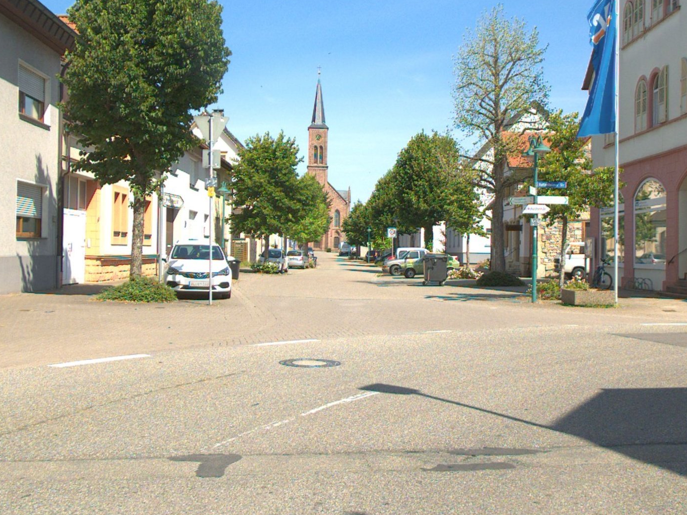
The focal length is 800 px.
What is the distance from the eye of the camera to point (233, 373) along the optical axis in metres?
9.15

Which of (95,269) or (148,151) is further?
(95,269)

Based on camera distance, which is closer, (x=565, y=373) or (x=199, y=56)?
(x=565, y=373)

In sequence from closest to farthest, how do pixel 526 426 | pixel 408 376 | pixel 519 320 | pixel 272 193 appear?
pixel 526 426
pixel 408 376
pixel 519 320
pixel 272 193

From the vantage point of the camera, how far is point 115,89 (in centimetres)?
1795

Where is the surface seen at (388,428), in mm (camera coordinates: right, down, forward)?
(373, 1345, 6648)

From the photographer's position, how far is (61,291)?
22.5m

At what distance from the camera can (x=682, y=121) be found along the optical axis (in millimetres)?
26000

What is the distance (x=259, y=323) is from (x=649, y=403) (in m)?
8.53

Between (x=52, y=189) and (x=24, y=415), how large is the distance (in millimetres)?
17550

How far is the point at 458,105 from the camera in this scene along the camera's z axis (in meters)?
33.5

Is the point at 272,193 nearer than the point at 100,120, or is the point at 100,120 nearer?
the point at 100,120

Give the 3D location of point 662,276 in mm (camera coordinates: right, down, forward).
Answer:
(11097, 632, 27892)

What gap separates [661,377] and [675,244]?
61.0 ft

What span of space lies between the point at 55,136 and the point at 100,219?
5.02 meters

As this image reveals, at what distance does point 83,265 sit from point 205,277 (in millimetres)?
8866

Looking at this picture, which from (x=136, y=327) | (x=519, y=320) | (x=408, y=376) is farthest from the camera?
(x=519, y=320)

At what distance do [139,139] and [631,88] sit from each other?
65.2ft

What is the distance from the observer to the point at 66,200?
84.0 feet

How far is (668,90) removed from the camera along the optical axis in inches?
1063

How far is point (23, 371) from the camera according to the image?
9.01 meters

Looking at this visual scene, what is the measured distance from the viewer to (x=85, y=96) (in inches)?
720

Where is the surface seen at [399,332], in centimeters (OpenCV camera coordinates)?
(96, 124, 1394)
